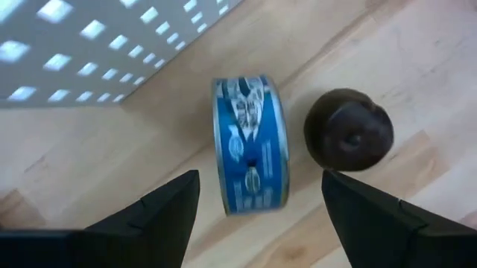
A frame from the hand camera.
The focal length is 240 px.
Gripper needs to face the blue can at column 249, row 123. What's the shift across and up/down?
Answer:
0.006 m left and 0.023 m up, roughly.
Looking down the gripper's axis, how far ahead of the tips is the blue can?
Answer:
Estimated 0.011 m.
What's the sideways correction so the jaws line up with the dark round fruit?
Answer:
That's 0.055 m right.
